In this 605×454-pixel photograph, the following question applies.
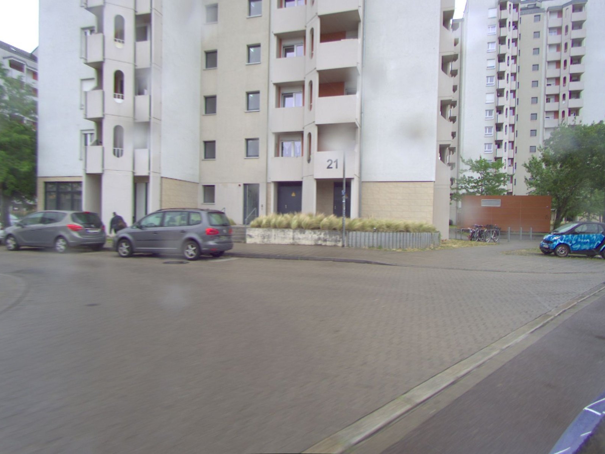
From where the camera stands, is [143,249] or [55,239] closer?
[143,249]

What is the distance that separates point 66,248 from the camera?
13624 mm

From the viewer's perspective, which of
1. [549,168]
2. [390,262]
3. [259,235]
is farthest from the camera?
[549,168]

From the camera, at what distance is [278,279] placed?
8374 millimetres

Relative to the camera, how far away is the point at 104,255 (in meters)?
13.2

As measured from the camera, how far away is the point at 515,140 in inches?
2394

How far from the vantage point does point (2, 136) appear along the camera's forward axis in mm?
19507

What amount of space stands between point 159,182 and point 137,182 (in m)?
1.68

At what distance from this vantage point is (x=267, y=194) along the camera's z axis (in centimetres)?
2178

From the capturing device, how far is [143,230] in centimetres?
1252

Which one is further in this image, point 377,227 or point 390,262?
point 377,227

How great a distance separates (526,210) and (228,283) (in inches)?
1442

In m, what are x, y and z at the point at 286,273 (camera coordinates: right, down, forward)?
(-0.41, 1.10, 9.27)

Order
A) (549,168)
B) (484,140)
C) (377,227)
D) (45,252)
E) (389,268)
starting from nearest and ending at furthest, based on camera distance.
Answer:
1. (389,268)
2. (45,252)
3. (377,227)
4. (549,168)
5. (484,140)

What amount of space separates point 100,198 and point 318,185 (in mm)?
11570

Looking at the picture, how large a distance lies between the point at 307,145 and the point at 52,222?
1203cm

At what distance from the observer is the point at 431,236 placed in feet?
58.4

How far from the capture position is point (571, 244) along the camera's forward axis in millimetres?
16204

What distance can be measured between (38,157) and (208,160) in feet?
30.8

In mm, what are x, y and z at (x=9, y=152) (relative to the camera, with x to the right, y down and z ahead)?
(-18714, -4598, 23571)

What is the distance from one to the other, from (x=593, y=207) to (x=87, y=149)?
42309mm

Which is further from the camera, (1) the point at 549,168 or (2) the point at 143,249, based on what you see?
(1) the point at 549,168

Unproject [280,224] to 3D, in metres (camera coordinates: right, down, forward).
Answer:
(-1.06, -0.12, 17.71)
